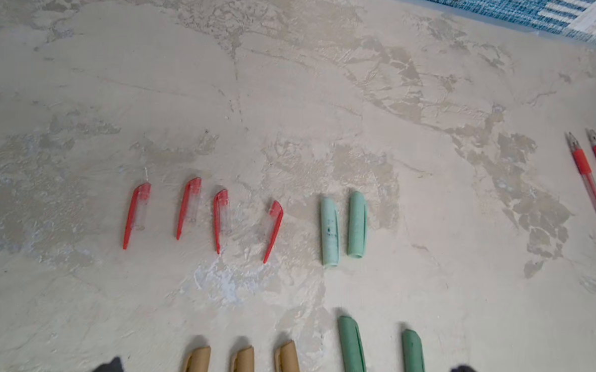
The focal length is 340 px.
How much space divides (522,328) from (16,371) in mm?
419

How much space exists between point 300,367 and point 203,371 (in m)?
0.074

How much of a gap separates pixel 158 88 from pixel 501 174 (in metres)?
0.382

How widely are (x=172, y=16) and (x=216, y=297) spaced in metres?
0.268

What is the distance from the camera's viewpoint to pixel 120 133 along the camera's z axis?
0.939 feet

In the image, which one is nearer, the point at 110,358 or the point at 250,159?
the point at 110,358

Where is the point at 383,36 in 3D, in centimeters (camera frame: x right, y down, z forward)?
(10.5, -17.4, 42.8)

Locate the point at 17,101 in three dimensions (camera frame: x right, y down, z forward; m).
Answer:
(-0.232, -0.065, 0.271)

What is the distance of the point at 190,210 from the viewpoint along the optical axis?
0.914 ft

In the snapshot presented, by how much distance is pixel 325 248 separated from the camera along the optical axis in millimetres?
295

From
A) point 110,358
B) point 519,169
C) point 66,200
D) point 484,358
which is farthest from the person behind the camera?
point 519,169

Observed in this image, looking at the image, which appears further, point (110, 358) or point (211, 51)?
point (211, 51)

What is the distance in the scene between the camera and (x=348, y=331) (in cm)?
27.4

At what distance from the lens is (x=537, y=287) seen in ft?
1.172

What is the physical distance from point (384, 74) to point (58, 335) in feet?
1.275

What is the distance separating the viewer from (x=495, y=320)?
0.327 metres

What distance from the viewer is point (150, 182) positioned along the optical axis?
0.279 m

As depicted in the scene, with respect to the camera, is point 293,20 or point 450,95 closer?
point 293,20

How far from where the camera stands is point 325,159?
1.108ft

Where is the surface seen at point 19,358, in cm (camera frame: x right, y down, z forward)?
(-18.3, 10.6, 21.2)

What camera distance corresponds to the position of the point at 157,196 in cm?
27.6

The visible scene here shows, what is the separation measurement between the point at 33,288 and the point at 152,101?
16.7 cm

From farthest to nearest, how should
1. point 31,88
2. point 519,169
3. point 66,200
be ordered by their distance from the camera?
point 519,169
point 31,88
point 66,200
